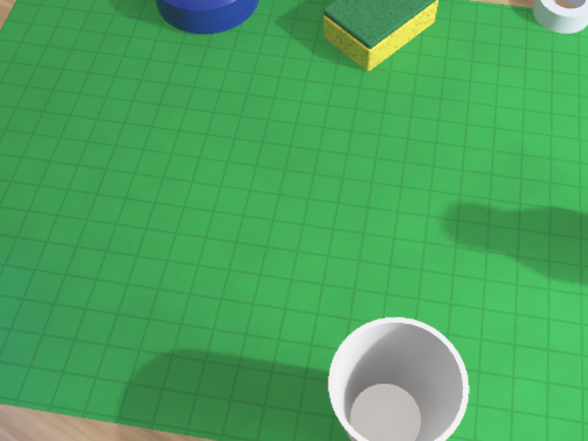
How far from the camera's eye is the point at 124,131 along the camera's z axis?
54.3 centimetres

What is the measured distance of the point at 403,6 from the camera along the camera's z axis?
1.818 feet

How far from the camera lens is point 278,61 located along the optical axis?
0.573 m

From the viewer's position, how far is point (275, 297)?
18.24 inches

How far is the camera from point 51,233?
0.498 metres
